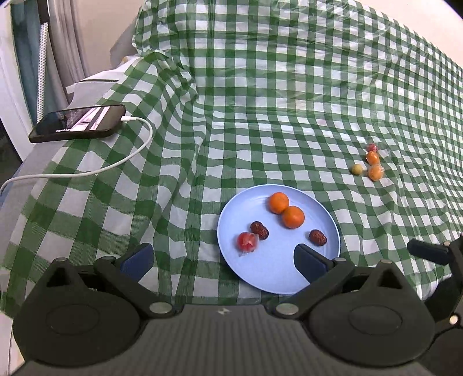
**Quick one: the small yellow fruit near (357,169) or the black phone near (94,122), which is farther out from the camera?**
the small yellow fruit

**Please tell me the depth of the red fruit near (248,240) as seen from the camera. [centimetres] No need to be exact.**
30 cm

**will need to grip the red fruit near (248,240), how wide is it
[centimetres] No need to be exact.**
3 cm

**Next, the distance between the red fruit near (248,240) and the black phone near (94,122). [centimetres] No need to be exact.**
28 cm

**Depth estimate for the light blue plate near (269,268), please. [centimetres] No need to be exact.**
30 cm

